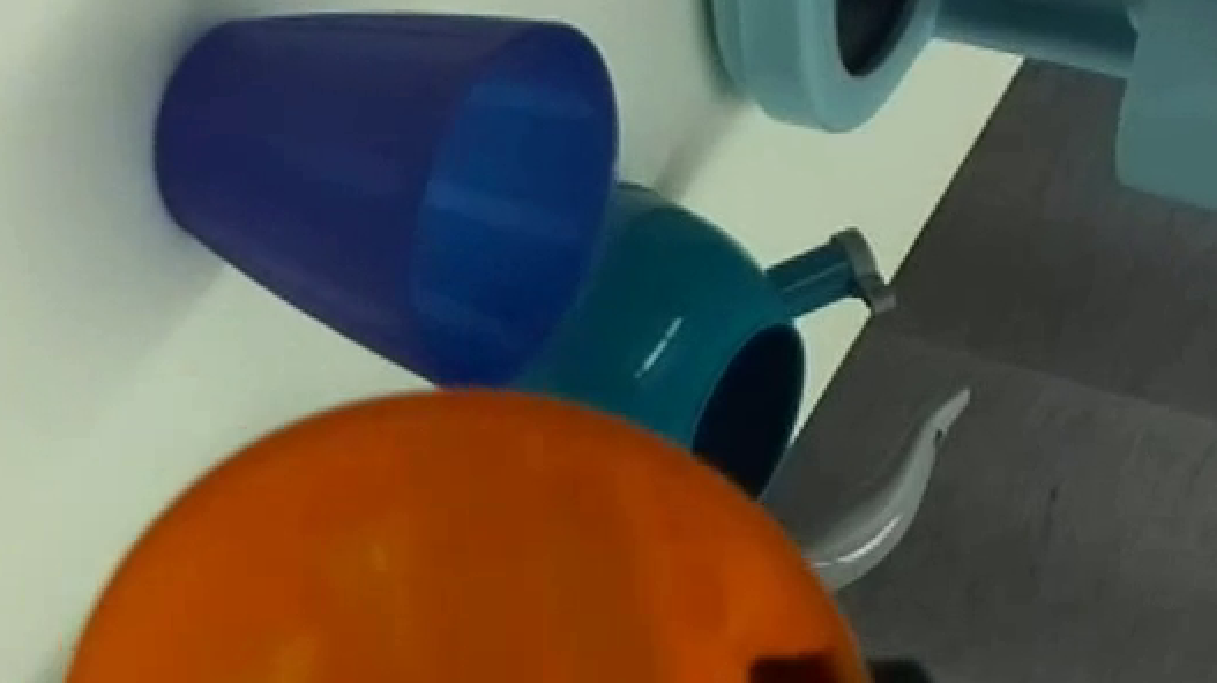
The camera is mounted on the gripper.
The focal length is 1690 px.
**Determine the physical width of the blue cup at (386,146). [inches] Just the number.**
2.6

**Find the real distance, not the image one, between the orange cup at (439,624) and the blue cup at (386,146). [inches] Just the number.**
6.8

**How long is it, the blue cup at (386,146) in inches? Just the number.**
3.9

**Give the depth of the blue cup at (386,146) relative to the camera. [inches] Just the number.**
12.8

